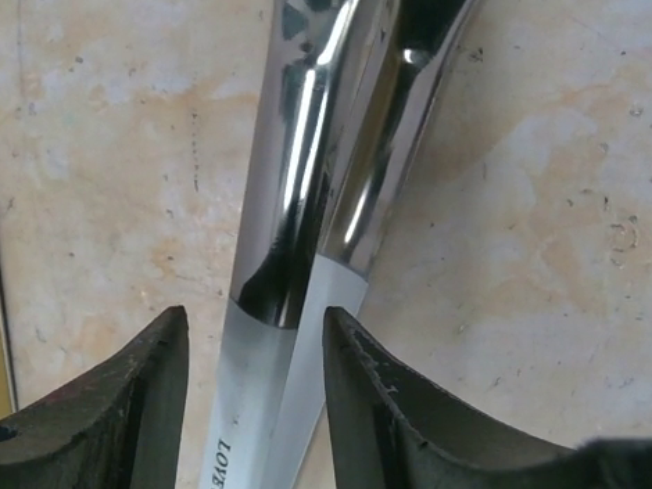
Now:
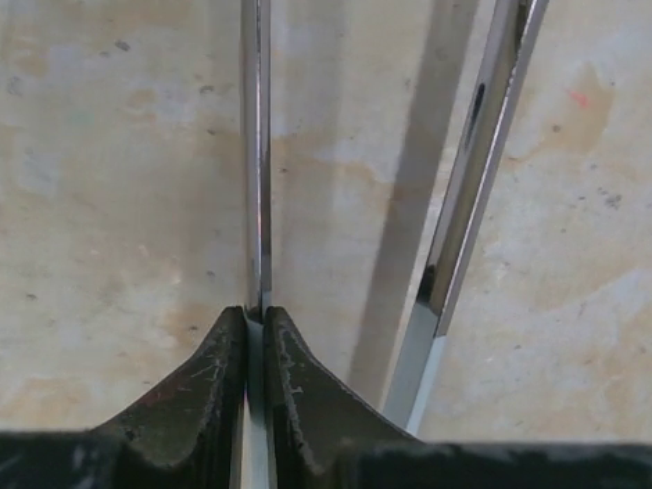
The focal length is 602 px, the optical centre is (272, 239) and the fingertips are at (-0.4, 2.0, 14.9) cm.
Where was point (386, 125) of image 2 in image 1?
[255, 55]
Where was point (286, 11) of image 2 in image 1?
out of view
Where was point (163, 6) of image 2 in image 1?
[93, 24]
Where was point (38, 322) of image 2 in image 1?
[78, 272]
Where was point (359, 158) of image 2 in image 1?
[244, 88]
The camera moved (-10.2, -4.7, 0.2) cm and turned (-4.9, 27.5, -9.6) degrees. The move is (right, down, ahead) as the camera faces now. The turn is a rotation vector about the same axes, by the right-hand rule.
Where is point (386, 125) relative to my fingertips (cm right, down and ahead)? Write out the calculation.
Same point in image 1: (255, 55)
Lens distortion: small
Corrected for the turn = (255, 55) rotated by (4.9, -27.5, 9.6) degrees = (-24, -60)
Disparity in x = -24 − 386 = -410 px
Pixels from centre = -24 − 272 = -296 px
Depth = (focal length × move right − pixels from centre × move ahead) / disparity = (602 × (-10.2) − (-296) × 0.2) / (-410) = (-6140.4 − (-59.2)) / (-410) = -6081.2 / (-410) = 14.8 cm
Right of the camera = (x − centre x) × depth / focal length = (386 − 272) × 14.8 / 602 = 2.8 cm
Down from the camera = (y − centre y) × depth / focal length = (125 − 239) × 14.8 / 602 = -2.8 cm
From the fingertips = (right, down, depth) − fingertips = (2.8, -2.8, 14.8) − (-0.4, 2.0, 14.9) = (3.2, -4.8, -0.1) cm
If I closed now, would that point be between the fingertips? no
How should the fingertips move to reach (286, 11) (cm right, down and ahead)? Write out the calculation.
Same point in image 1: out of view, so can't triangulate
Depth by eye ≈ 14.1 cm
Right of the camera = (x − centre x) × depth / focal length = (286 − 272) × 14.1 / 602 = 0.3 cm
Down from the camera = (y − centre y) × depth / focal length = (11 − 239) × 14.1 / 602 = -5.3 cm
From the fingertips = (right, down, depth) − fingertips = (0.3, -5.3, 14.1) − (-0.4, 2.0, 14.9) = (0.7, -7.3, -0.8) cm
If I closed now, would that point be between the fingertips? no
